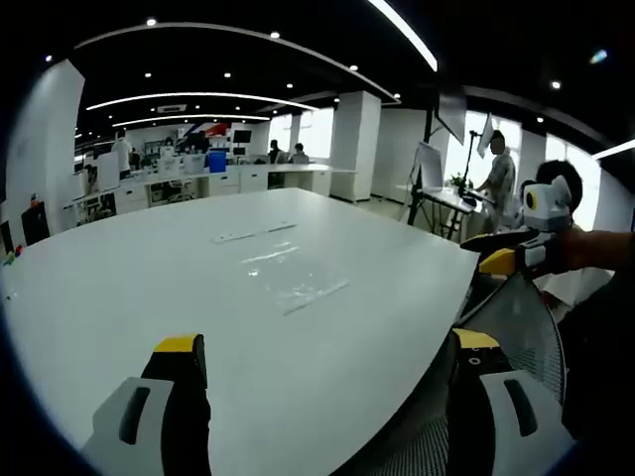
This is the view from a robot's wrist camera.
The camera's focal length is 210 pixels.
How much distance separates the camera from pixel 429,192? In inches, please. 35 in.
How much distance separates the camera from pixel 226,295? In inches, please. 14 in.
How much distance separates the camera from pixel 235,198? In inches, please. 42 in.
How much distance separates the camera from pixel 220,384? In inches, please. 8 in.
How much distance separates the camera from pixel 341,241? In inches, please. 26 in.
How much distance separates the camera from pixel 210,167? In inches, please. 84 in.
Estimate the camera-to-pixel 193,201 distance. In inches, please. 38 in.
